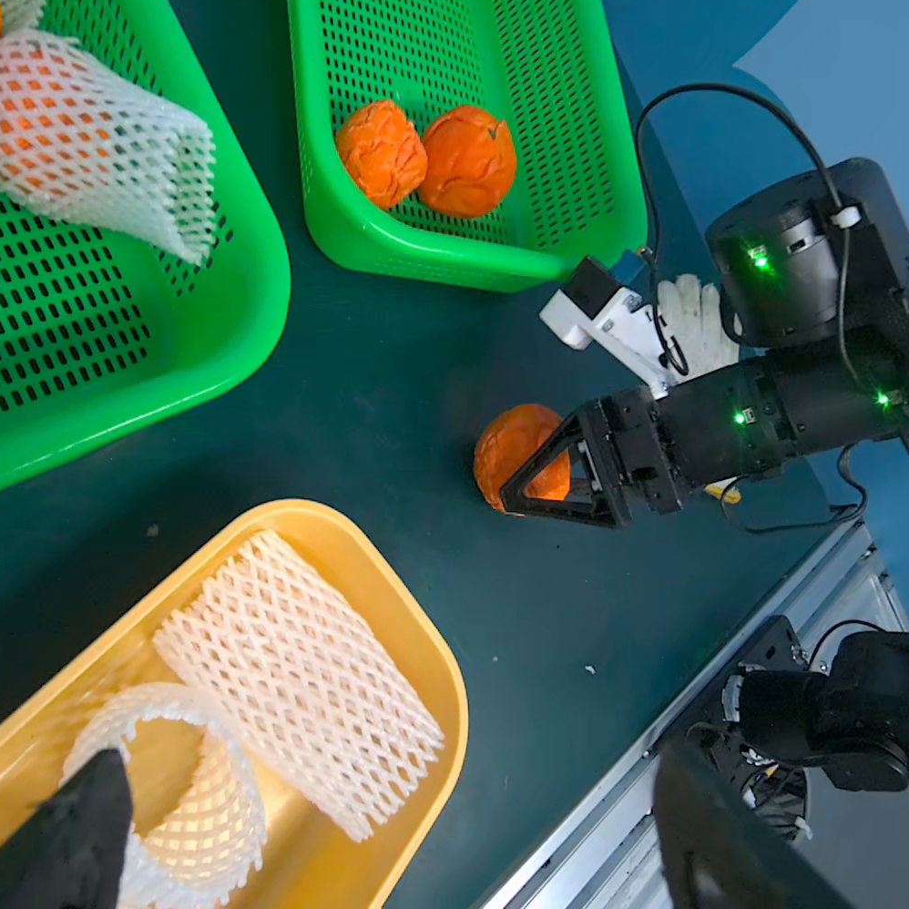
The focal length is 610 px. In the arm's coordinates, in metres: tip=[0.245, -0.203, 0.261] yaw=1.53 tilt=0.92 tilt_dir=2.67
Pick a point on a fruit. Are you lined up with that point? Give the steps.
Fruit: at (473, 159)
Going straight down, the gripper lands at: (149, 668)
Offset right in the picture: about 0.168 m
Offset up in the picture: about 0.304 m
Picture right, in the arm's axes = (cos(yaw), sin(yaw)) = (cos(1.53), sin(1.53)) = (0.041, 0.999)
Picture up, in the arm's axes = (-sin(yaw), cos(yaw)) = (-0.999, 0.041)
Move = offset right * picture right + offset up * picture up = 0.168 * (0.041, 0.999) + 0.304 * (-0.999, 0.041) = (-0.297, 0.180) m
Goal = tip + move = (0.245, -0.203) + (-0.297, 0.180) = (-0.052, -0.023) m
Distance to move = sqrt((-0.297)^2 + 0.180^2) = 0.347 m
Lined up (within 0.02 m)? 0.347 >= 0.02, so no
